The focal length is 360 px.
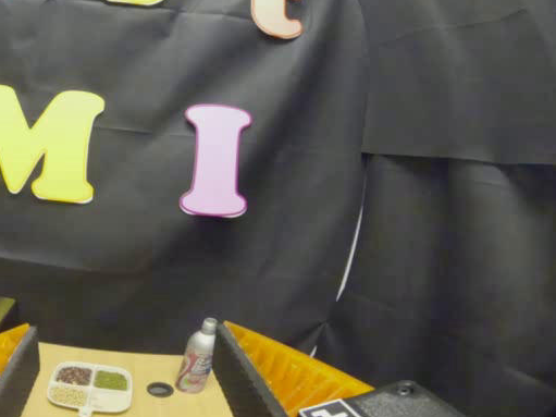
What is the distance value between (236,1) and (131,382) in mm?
1085

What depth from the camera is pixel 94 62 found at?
664 mm

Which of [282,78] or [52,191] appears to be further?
[282,78]

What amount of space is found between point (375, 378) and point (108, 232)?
2.576 ft

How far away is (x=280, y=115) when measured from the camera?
866 millimetres

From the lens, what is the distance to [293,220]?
2.990 ft

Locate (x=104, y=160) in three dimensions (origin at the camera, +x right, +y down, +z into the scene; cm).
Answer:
(-37.8, -12.3, 69.2)

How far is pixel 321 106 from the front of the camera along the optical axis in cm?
94.1

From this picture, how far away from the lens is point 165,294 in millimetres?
780

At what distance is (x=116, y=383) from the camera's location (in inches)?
20.85

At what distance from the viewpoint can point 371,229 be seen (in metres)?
0.932

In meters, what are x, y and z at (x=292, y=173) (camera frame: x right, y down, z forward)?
(0.039, -0.099, 0.905)

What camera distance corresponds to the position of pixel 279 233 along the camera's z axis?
35.43 inches

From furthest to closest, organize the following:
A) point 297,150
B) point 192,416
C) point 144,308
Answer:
point 297,150, point 144,308, point 192,416

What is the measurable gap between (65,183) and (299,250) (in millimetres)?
616

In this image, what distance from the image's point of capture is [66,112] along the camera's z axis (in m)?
0.644

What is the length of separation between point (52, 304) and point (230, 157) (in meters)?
0.587

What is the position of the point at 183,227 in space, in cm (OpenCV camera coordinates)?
(-21.9, 4.9, 78.3)

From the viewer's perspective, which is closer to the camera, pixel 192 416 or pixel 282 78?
pixel 192 416

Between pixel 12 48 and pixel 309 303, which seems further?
pixel 309 303

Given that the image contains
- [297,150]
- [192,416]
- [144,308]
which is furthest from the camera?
[297,150]

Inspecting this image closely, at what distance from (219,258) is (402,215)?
1.579 feet

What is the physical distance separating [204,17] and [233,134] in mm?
363
